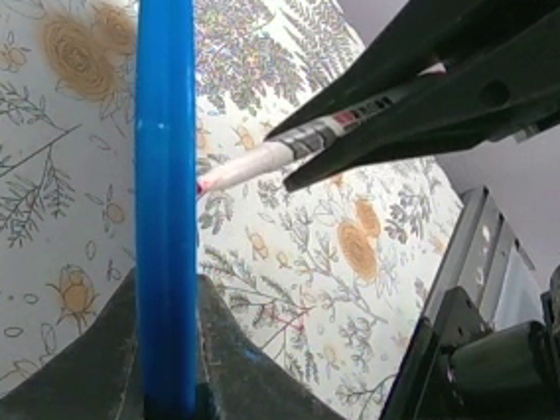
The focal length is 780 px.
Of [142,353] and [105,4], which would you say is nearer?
[142,353]

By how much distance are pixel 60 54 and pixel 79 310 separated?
11.9 cm

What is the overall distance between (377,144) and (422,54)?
0.107 ft

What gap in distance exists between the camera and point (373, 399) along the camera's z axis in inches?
16.66

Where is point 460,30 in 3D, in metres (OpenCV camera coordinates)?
(0.055, -0.056, 0.247)

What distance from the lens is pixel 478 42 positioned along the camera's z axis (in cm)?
25.4

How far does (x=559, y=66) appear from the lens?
228 mm

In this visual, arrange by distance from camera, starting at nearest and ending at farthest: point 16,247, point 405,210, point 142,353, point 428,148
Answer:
point 142,353
point 16,247
point 428,148
point 405,210

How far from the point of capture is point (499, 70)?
0.240 meters

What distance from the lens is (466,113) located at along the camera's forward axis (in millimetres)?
249

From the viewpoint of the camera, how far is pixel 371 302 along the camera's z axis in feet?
1.542

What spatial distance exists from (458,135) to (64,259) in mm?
149

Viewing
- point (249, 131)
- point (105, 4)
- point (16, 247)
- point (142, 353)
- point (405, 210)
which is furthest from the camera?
point (405, 210)

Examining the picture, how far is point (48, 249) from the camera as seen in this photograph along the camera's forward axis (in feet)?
0.899

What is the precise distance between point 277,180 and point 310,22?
0.198 metres

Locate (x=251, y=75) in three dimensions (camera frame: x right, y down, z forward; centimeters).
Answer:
(-1.8, -8.2, 47.1)

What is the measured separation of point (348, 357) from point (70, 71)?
0.208 m

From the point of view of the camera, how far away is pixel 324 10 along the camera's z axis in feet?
2.062

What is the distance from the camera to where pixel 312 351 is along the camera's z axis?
1.286 ft

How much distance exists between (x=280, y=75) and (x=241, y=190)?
0.130 metres

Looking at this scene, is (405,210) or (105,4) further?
(405,210)

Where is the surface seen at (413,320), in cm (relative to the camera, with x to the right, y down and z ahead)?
(8.3, 7.0, 50.6)

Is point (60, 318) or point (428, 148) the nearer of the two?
point (60, 318)
